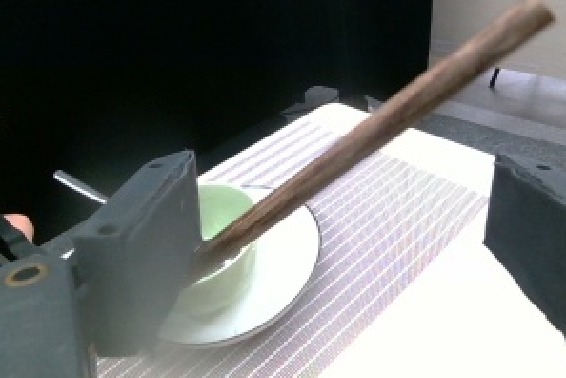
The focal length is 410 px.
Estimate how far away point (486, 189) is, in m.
0.43
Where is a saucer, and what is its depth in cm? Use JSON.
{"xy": [286, 245], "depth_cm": 39.6}
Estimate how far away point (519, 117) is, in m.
1.70
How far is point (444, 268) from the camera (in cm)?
35.6
